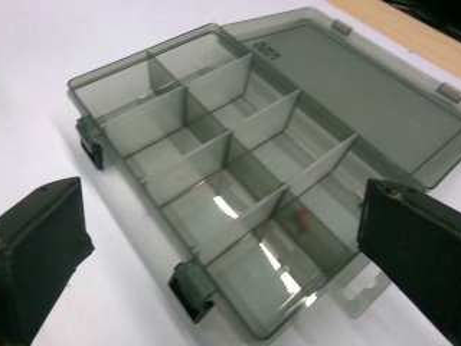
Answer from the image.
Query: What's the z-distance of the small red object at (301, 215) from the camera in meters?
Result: 0.172
